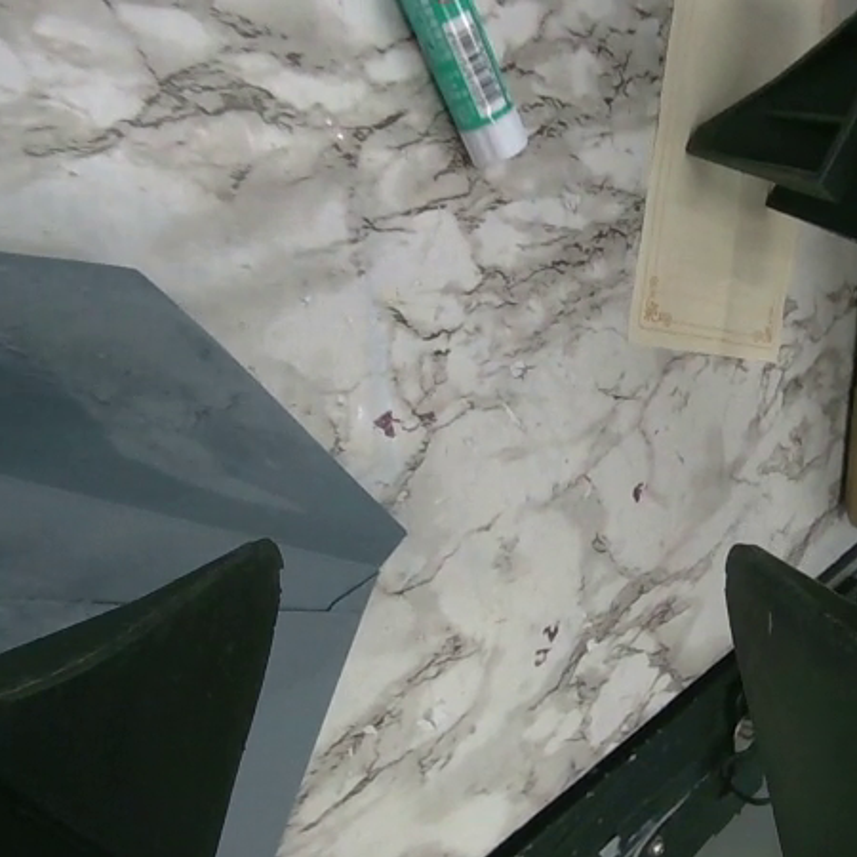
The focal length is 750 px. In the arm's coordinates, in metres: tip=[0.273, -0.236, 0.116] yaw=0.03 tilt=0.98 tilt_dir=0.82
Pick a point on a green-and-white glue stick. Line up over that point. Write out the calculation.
Green-and-white glue stick: at (463, 65)
Where the gripper would land: (274, 480)
Gap right in the image ~ 0.066 m
Gap up in the image ~ 0.117 m
Image right, in the arm's axes = (cos(yaw), sin(yaw)) = (cos(0.03), sin(0.03)) = (1.000, 0.030)
Image up, in the arm's axes = (-sin(yaw), cos(yaw)) = (-0.030, 1.000)
Move = gap right * image right + gap up * image up = 0.066 * (1.000, 0.030) + 0.117 * (-0.030, 1.000) = (0.062, 0.119) m
Goal = tip + move = (0.273, -0.236) + (0.062, 0.119) = (0.335, -0.117) m
Length of the move = sqrt(0.062**2 + 0.119**2) = 0.134 m
Lined up to begin with (within 0.02 m)? 0.134 >= 0.02, so no
